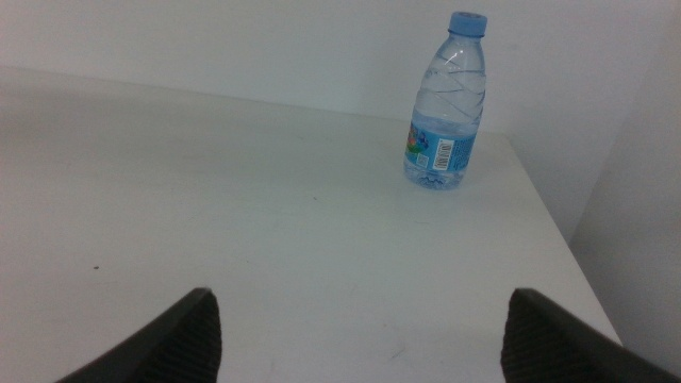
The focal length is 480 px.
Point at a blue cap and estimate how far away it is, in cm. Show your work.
Position in the image: (466, 22)
Opposite edges: (450, 20), (485, 28)
Size in pixels = √((485 - 450)² + (28 - 20)²) = 36 px
Actual size ≈ 3.1 cm
Distance from the camera = focal length × actual size / size in pixels = 480 × 3.1 / 36 = 41.3 cm
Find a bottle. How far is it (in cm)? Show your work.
Position in the image: (450, 97)
Opposite edges: (418, 92), (482, 108)
Size in pixels = √((482 - 418)² + (108 - 92)²) = 66 px
Actual size ≈ 6.2 cm
Distance from the camera = focal length × actual size / size in pixels = 480 × 6.2 / 66 = 45.1 cm
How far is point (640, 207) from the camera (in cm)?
57.6
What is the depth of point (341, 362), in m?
0.293
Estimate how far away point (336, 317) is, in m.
0.325
